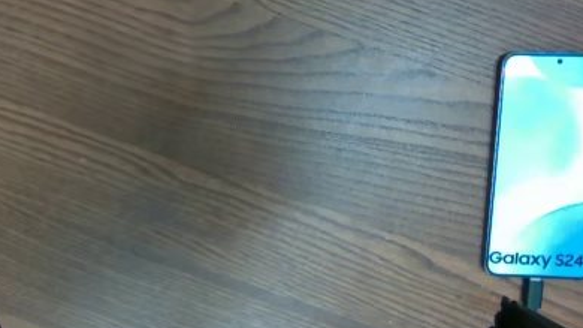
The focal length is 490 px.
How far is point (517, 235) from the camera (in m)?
0.342
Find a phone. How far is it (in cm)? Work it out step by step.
Position in the image: (556, 86)
Endpoints: (540, 278), (559, 53)
Size in pixels = sqrt((559 - 540)^2 + (278 - 53)^2) = 226 px
Real size ≈ 15.8 cm
Distance = focal length * real size / size in pixels = 490 * 15.8 / 226 = 34.3 cm
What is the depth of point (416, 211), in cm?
35.3
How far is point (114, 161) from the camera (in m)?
0.362
